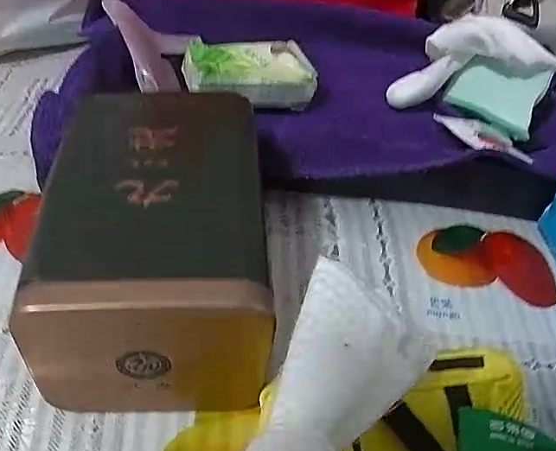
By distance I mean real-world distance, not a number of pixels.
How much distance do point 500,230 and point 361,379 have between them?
19.2 cm

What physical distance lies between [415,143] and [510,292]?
4.42 inches

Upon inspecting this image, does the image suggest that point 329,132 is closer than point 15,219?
No

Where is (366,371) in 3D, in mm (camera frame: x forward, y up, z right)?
(133, -37, 23)

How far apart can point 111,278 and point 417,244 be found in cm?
16.7

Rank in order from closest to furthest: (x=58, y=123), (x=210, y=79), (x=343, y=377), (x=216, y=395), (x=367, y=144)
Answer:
1. (x=343, y=377)
2. (x=216, y=395)
3. (x=58, y=123)
4. (x=367, y=144)
5. (x=210, y=79)

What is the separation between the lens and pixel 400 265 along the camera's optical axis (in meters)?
0.254

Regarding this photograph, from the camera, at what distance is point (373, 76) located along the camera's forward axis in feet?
1.287

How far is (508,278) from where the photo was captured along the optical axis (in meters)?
0.260

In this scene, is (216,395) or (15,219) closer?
(216,395)

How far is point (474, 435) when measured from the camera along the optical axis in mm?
160

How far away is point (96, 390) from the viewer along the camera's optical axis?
0.553 feet

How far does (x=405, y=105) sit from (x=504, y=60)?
0.257 feet

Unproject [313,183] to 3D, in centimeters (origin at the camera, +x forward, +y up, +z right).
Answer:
(27.7, 2.2, 1.8)

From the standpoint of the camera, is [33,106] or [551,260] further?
[33,106]

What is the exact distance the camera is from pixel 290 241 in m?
0.255

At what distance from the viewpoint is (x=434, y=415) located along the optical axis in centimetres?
17.9

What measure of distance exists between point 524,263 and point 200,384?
0.193 m

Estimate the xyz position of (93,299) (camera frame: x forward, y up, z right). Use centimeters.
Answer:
(14.2, -1.9, -5.1)

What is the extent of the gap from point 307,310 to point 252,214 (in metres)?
0.043

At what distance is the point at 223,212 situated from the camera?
172mm

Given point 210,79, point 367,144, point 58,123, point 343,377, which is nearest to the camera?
point 343,377

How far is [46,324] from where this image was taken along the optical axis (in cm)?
14.2
